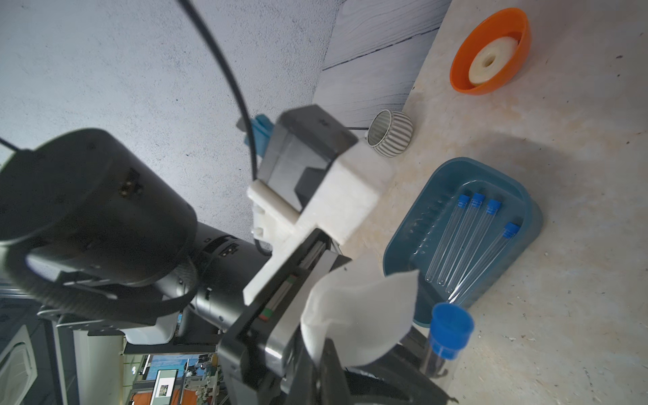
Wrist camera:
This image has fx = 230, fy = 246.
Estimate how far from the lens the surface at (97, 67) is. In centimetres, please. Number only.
41.3
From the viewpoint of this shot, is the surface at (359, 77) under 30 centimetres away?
No
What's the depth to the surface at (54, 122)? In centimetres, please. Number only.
43.3
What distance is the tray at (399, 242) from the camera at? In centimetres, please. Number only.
44.2
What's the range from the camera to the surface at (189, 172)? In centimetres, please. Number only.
54.1
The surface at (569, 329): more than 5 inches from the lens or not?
Yes
